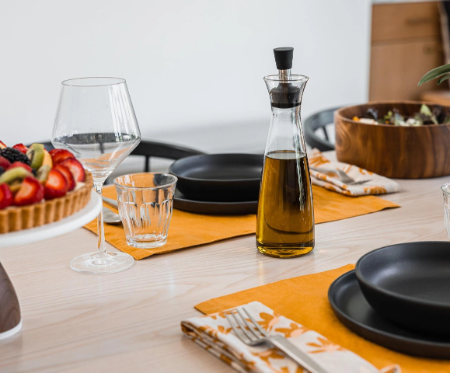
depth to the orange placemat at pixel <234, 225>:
1.22 metres.
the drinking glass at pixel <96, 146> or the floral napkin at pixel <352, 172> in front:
The drinking glass.
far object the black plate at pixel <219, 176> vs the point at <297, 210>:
The black plate at pixel <219, 176>.
